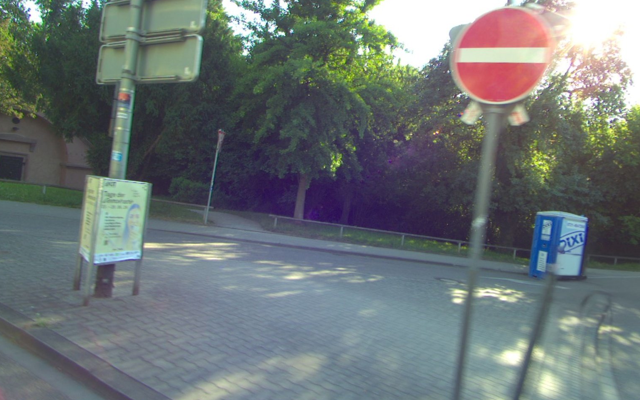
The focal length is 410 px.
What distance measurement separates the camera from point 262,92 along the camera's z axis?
14746 millimetres

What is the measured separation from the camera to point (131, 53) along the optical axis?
4519mm

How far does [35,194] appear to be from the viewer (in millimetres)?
14413

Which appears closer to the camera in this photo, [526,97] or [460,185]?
[526,97]

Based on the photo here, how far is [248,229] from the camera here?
15149mm

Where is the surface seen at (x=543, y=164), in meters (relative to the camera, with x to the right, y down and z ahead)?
(9.60, -1.46, 17.31)

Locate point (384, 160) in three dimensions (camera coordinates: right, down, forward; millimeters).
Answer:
(3570, -2066, 22569)

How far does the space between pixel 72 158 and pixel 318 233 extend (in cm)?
1836

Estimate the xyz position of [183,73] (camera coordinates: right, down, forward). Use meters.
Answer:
(-1.39, -1.25, 4.32)

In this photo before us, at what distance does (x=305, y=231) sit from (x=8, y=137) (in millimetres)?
18122

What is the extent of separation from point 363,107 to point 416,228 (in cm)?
1767

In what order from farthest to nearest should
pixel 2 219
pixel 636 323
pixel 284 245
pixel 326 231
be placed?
pixel 326 231
pixel 284 245
pixel 2 219
pixel 636 323

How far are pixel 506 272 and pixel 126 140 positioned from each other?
1361 centimetres

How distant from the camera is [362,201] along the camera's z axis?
31.2 m

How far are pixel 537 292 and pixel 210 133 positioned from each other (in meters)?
11.6

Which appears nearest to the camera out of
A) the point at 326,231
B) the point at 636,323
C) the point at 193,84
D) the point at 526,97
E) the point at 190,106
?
the point at 526,97

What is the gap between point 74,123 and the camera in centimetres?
1462

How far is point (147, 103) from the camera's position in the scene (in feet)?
45.0

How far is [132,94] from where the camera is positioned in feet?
15.1

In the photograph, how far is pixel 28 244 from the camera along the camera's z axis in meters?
7.28

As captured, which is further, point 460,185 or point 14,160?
point 14,160

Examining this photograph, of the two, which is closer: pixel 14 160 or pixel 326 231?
pixel 326 231

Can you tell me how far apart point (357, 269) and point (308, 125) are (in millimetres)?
6560
